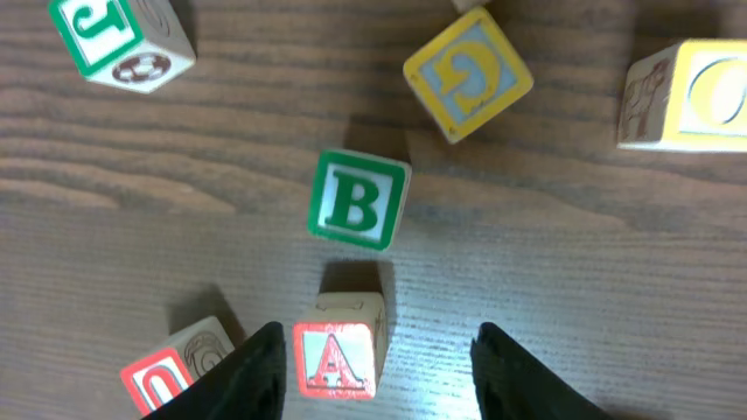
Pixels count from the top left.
Operator: To slide the yellow-faced cube at pixel (468, 75) toward the green-lettered cube at pixel (125, 40), which way do I push it, right or left, from the camera's view?
Robot: left
Operator: Where should a robot be, left or right of the green-lettered cube at pixel (125, 40), to pull it away from the side edge of the picture it's nearest?
Robot: right
Operator: Working up from the photo's lower edge, would the green-marked cube at pixel (362, 181) be met sooner than the green-lettered cube at pixel (125, 40)?
Robot: yes
